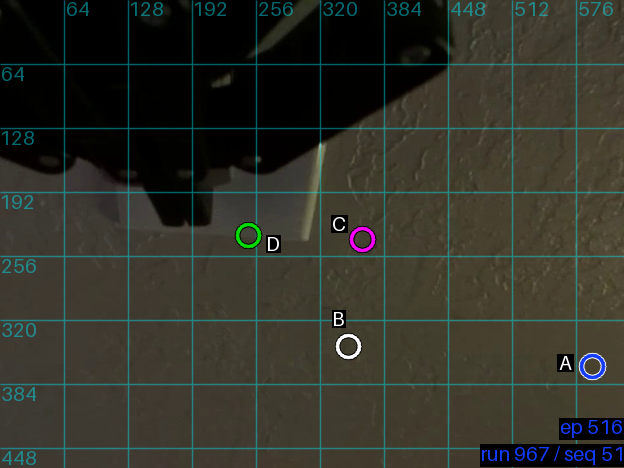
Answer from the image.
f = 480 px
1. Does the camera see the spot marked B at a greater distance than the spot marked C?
yep
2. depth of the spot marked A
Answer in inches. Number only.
10.8
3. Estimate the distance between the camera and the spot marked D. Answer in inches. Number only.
8.0
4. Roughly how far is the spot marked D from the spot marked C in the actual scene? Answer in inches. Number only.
2.0
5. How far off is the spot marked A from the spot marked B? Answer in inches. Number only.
5.4
